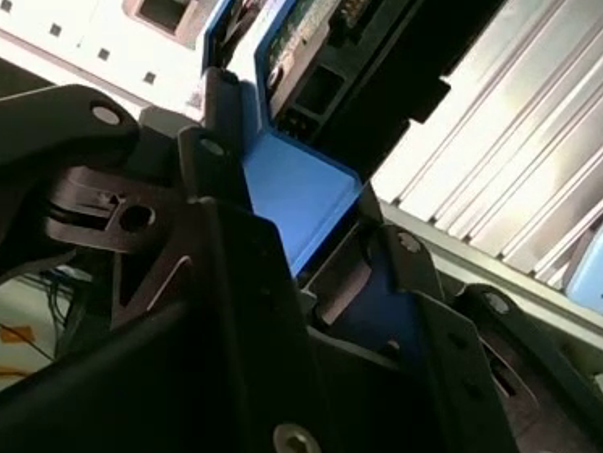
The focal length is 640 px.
How far away from the viewer does the spot at pixel [134, 41] sit in centimeters?
47.4 cm.

How far away does the spot at pixel [71, 156] sit from the point where this was shot in centimeters?
9.6 cm.

How far apart are the spot at pixel [134, 41] and the spot at pixel [71, 156] in real space, point to point in centimeters?
41.1 cm.

From where this photo was taken, how far away is the spot at pixel [217, 395] in centimeters?
7.3 cm.

